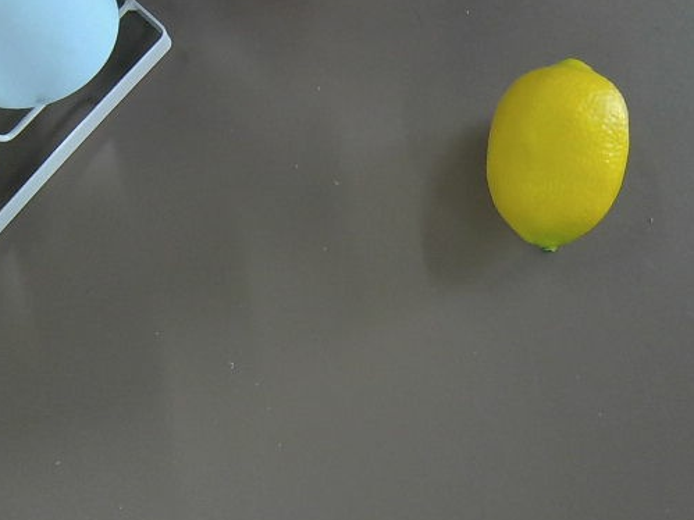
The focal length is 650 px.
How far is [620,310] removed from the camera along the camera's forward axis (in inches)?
13.84

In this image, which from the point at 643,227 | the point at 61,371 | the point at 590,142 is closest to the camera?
the point at 590,142

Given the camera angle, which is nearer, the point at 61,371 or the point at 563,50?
the point at 61,371

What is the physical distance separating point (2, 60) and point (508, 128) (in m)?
0.219

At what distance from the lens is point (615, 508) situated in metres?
0.343

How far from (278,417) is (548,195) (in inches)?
6.84

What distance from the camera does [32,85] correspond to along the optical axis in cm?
23.8

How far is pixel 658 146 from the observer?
36.0 centimetres

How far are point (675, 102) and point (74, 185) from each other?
0.328 metres

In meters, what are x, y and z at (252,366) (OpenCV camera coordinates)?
(-0.050, 0.056, 0.337)

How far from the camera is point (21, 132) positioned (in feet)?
1.090

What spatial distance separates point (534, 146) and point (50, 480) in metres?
0.292

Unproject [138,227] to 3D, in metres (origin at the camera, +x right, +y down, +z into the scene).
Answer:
(-0.110, -0.017, 0.338)

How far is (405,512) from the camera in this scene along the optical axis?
336 millimetres

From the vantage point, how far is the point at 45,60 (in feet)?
0.761

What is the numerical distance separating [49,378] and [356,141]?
20.4cm

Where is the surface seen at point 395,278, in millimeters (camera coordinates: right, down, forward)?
(26, 10, 345)

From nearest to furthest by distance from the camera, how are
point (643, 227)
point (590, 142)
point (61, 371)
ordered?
point (590, 142)
point (61, 371)
point (643, 227)

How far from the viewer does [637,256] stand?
0.354m

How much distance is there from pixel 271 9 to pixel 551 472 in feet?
0.946

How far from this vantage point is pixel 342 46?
35.3 centimetres

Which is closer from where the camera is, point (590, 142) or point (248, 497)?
point (590, 142)

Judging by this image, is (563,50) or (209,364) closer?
(209,364)
